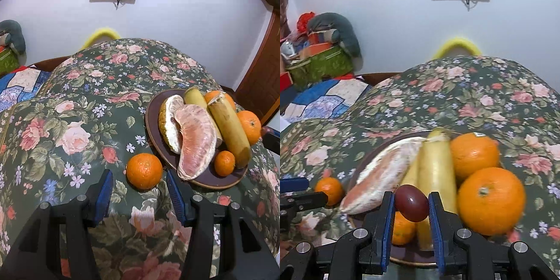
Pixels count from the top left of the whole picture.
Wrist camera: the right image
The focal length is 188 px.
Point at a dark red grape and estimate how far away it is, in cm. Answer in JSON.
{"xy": [412, 203], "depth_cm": 11.8}
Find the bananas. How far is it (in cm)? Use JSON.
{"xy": [436, 170], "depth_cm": 16.9}
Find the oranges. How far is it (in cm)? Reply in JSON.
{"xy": [490, 200], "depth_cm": 13.7}
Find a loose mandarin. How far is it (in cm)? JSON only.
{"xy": [329, 189], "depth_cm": 21.4}
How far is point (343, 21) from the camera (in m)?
1.23
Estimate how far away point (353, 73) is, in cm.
167.8
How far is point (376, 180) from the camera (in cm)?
18.8
